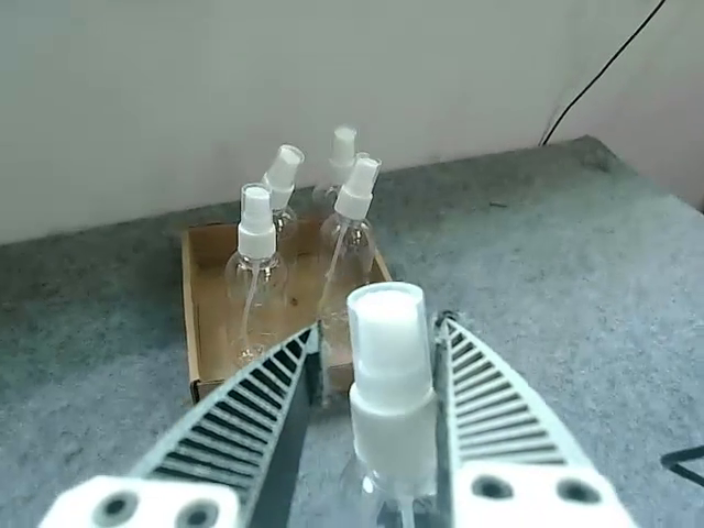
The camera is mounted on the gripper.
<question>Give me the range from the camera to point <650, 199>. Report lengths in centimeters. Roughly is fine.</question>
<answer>59cm</answer>
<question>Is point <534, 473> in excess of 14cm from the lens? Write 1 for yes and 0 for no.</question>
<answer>0</answer>
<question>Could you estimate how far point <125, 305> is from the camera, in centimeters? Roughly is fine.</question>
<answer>40cm</answer>
